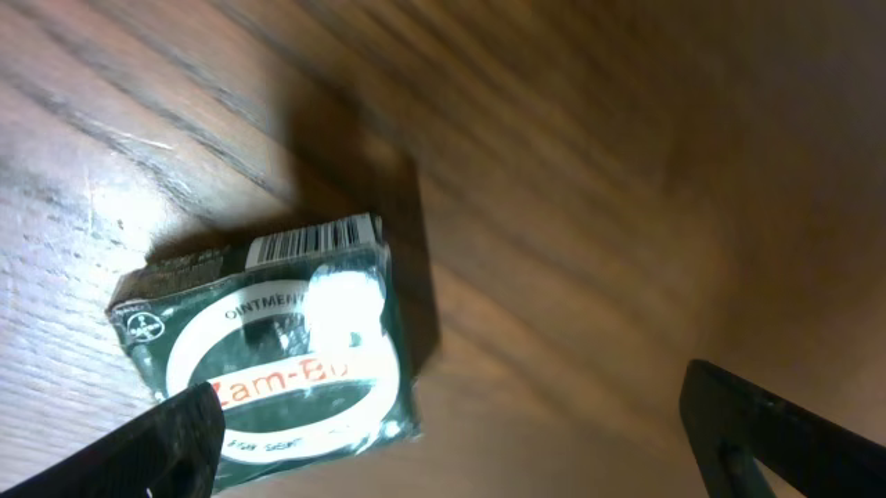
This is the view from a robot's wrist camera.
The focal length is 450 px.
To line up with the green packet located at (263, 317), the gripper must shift left.
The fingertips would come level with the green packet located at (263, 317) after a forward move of 1.6 cm.
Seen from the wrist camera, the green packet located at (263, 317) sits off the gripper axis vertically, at 1.3 cm up.
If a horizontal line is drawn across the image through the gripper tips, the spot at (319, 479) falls below it.
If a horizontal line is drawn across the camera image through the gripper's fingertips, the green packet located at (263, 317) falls above it.
